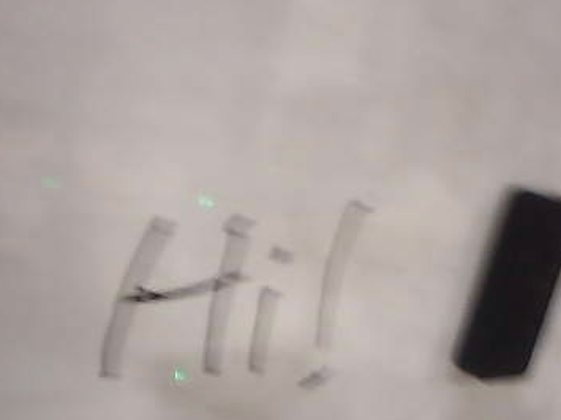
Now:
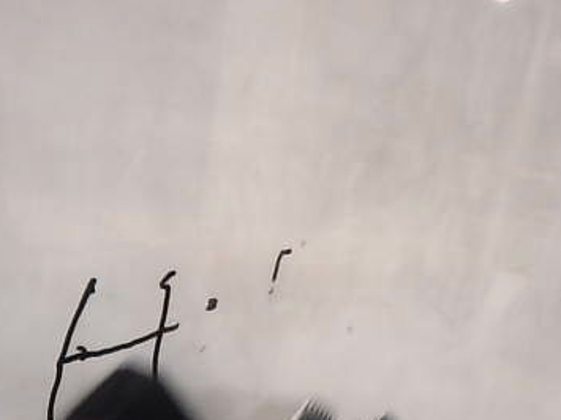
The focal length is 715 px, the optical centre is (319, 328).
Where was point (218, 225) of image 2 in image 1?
[289, 171]
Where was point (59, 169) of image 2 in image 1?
[132, 96]
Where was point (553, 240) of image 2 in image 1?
out of view
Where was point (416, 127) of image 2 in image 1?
[503, 84]
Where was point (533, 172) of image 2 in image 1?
out of view
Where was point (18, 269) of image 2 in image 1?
[83, 198]
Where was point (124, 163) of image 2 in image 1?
[199, 95]
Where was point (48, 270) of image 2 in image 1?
[113, 203]
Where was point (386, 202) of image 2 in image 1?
[463, 163]
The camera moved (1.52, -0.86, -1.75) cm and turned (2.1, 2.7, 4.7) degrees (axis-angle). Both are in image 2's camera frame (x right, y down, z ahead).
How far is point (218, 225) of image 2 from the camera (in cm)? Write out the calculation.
Same point in image 1: (289, 171)
Lens distortion: small
Without the rotation = (289, 171) rotated by (-2.1, -2.7, -4.7) degrees = (244, 202)
Disparity in x = 244 - 218 = 26 px
Pixels from centre = 244 - 319 = -75 px
Depth = (focal length * move right - pixels from centre * move ahead) / disparity = (715 * 1.52 - (-75) * (-1.75)) / 26 = (1086.8 - 131.25) / 26 = 955.55 / 26 = 36.8 cm
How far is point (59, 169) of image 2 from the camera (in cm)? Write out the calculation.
Same point in image 1: (132, 96)
Lens distortion: small
Without the rotation = (132, 96) rotated by (-2.1, -2.7, -4.7) degrees = (80, 139)
Disparity in y = 139 - 169 = -30 px
Pixels from centre = 139 - 328 = -189 px
Depth = (focal length * move down - pixels from centre * move ahead) / disparity = (715 * (-0.86) - (-189) * (-1.75)) / (-30) = (-614.9 - 330.75) / (-30) = -945.65 / (-30) = 31.5 cm
